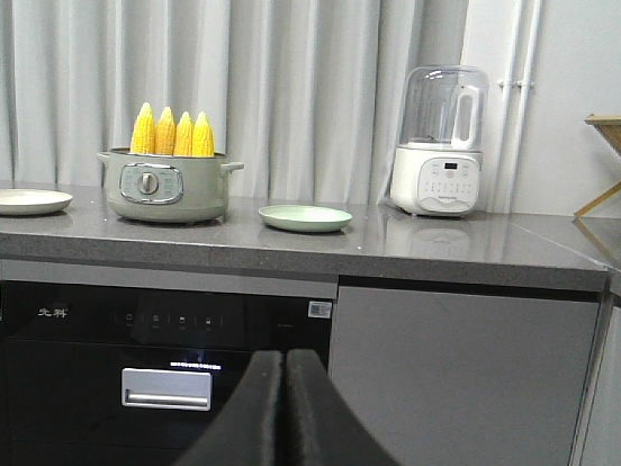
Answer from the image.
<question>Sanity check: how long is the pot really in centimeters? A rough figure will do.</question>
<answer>24 centimetres.</answer>
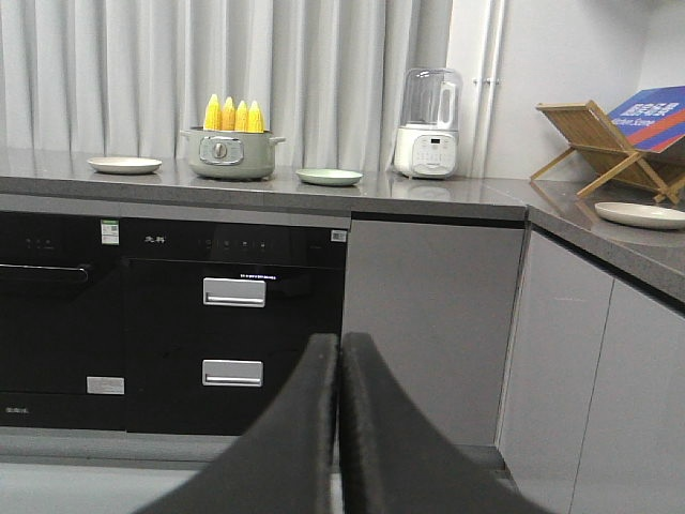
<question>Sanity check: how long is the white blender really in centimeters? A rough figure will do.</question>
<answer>35 centimetres.</answer>
